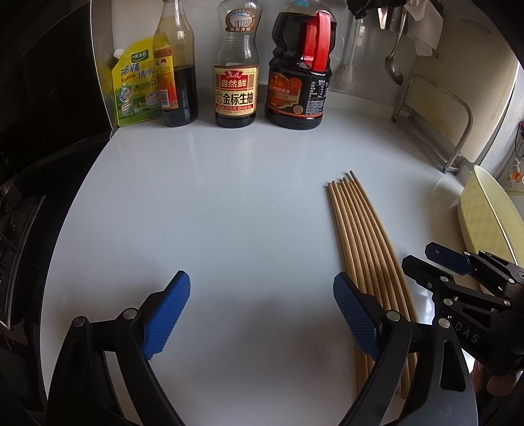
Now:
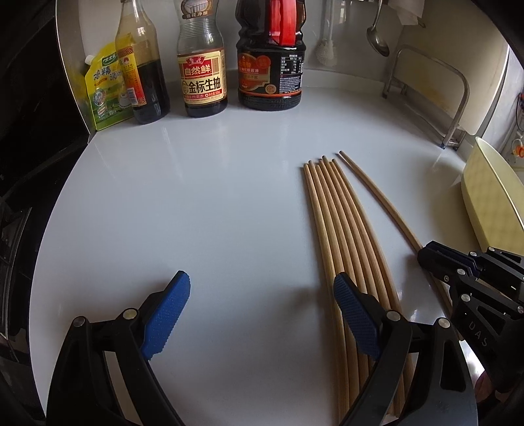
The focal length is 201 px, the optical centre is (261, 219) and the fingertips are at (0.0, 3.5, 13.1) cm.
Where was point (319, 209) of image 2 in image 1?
[343, 225]
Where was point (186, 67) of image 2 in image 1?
[223, 79]
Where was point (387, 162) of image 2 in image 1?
[394, 184]
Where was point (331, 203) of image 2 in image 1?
[352, 220]
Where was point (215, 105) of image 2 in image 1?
[245, 118]
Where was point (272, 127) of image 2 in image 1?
[295, 145]
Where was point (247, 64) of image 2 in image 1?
[279, 84]
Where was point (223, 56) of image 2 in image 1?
[258, 72]
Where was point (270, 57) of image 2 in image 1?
[301, 81]
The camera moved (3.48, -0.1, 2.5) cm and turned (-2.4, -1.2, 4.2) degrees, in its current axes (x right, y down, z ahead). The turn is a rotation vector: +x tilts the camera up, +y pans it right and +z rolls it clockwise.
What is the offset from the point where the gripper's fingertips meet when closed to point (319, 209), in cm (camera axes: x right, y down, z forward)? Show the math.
In image 1: (343, 225)
Lens distortion: too large to triangulate
Depth ~ 15.7 cm
Right of the camera = (x - centre x) * depth / focal length = (319 - 261) * 15.7 / 201 = 4.5 cm
Down from the camera = (y - centre y) * depth / focal length = (209 - 219) * 15.7 / 201 = -0.8 cm
Offset = (right, down, depth) - fingertips = (4.5, -0.8, 15.7) - (0.0, 3.5, 13.1) = (4.5, -4.3, 2.6) cm
Between the fingers? no
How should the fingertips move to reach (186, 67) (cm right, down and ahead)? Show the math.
In image 1: (223, 79)
Lens distortion: too large to triangulate
Depth ~ 18.9 cm
Right of the camera ~ -9.7 cm
Down from the camera ~ -19.3 cm
Offset = (right, down, depth) - fingertips = (-9.7, -19.3, 18.9) - (0.0, 3.5, 13.1) = (-9.7, -22.8, 5.8) cm
Between the fingers? no
